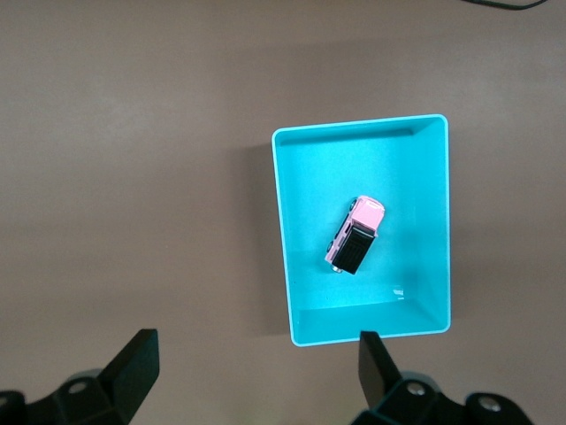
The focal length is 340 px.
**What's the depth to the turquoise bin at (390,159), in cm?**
Roughly 57.1 centimetres.

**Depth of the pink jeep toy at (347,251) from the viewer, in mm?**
Depth: 544 millimetres.

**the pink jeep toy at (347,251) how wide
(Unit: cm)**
I'd estimate 5.6 centimetres.

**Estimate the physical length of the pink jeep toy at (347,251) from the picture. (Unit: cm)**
About 13.1 centimetres, I think.

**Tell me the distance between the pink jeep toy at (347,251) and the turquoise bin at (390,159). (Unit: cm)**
Around 17.2 centimetres.

